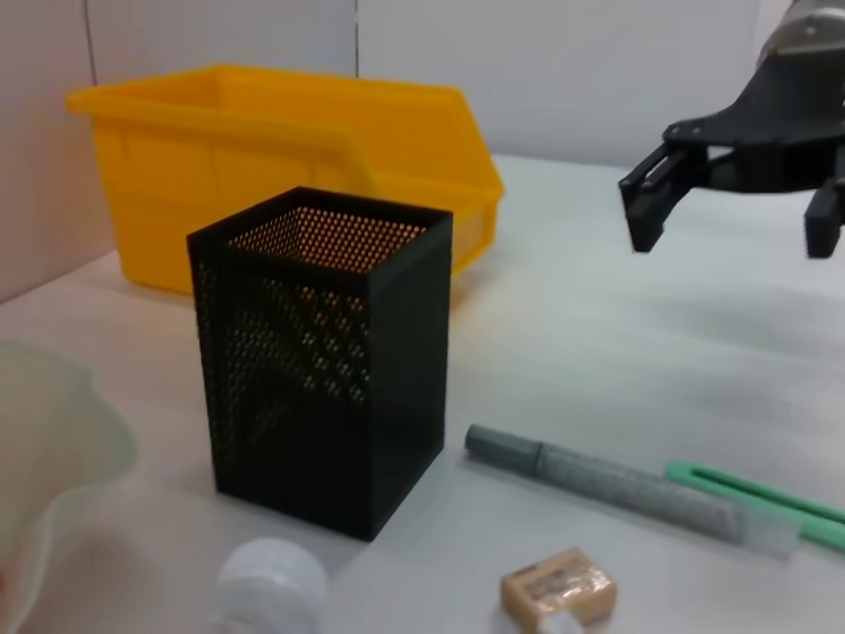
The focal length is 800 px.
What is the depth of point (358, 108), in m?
0.527
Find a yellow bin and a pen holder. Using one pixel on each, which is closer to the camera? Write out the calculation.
Yellow bin: pixel (203, 144), depth ≈ 43.6 cm
Pen holder: pixel (321, 287), depth ≈ 26.4 cm
Depths: 26.4 < 43.6
Closer to the camera: pen holder
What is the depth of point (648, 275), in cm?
55.5
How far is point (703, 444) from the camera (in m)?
0.369
